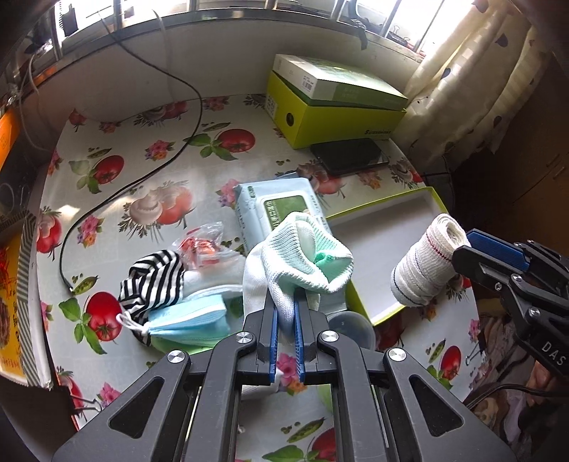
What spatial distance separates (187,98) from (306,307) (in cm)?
47.7

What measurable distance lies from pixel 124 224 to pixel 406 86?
0.687 meters

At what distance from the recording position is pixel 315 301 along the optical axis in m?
0.110

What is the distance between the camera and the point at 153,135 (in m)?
0.331

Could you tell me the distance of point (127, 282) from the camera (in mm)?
195

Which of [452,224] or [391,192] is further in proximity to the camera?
[391,192]

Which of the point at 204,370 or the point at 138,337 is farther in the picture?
the point at 138,337

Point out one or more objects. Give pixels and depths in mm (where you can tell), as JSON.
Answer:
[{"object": "wipes pack", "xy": [277, 206], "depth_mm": 238}, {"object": "black cable", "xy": [148, 175]}, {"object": "blue mask", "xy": [189, 323], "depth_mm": 188}, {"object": "striped sock", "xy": [153, 281], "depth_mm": 201}, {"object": "tray", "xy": [377, 242], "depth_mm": 318}]

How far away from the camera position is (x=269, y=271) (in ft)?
0.353

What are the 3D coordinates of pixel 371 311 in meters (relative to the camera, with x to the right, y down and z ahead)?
(0.122, 0.100, 0.273)

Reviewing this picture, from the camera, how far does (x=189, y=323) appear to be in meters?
0.188

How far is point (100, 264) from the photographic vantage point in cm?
22.6

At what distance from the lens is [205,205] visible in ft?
0.961

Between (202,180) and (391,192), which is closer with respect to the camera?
(202,180)

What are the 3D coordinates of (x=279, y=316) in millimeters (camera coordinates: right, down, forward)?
(-2, 38, 101)

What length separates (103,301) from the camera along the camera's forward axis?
0.687 feet

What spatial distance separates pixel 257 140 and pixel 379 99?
0.798 feet

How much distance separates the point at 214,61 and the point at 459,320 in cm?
68.8
